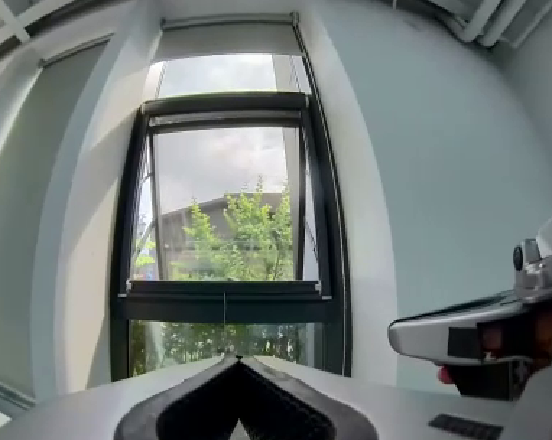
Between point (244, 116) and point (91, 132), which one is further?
point (244, 116)

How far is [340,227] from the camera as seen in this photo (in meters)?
0.712

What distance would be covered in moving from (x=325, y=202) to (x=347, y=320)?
0.396 metres

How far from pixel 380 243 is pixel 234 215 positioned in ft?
1.785

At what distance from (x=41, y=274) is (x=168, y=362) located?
0.571 metres

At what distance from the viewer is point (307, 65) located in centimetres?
95.8

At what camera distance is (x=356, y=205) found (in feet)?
2.128

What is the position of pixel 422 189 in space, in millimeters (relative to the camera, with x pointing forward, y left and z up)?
(511, -363, 82)

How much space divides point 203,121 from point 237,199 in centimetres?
39.0

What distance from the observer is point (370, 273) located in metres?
0.553

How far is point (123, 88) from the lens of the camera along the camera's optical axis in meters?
0.644

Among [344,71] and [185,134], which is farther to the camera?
[185,134]

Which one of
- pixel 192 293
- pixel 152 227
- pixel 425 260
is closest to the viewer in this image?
pixel 425 260

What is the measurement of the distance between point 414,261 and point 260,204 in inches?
23.09

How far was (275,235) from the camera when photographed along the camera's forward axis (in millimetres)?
856

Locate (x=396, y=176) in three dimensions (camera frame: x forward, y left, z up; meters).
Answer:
(0.520, -0.295, 0.110)

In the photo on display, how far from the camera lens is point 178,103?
2.729 ft

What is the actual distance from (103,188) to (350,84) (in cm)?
81.6

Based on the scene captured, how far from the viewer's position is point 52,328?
297 millimetres

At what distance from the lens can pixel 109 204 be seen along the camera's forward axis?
586mm

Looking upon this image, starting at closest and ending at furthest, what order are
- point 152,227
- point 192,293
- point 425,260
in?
point 425,260, point 192,293, point 152,227

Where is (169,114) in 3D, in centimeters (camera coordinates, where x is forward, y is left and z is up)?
(83.3, 43.4, 46.5)
